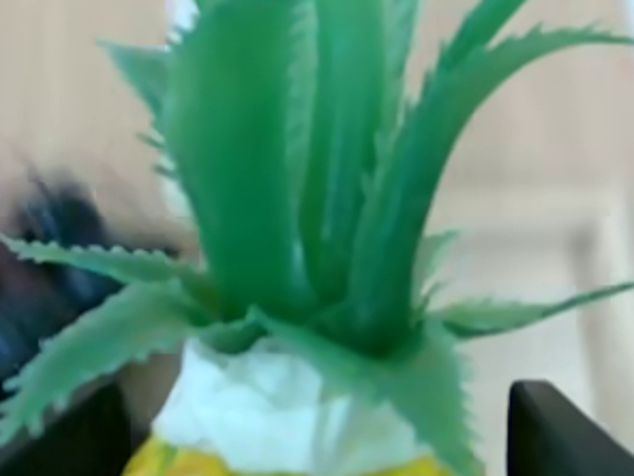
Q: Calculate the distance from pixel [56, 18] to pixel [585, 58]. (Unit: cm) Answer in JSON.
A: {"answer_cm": 22.8}
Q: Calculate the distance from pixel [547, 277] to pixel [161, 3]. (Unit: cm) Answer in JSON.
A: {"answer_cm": 20.1}
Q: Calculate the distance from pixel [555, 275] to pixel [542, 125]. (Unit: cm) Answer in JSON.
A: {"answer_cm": 6.7}
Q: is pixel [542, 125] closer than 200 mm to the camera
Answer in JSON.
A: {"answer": false}
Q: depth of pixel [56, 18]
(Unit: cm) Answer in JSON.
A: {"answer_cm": 36.1}
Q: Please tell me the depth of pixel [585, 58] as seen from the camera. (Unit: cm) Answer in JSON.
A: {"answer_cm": 34.8}
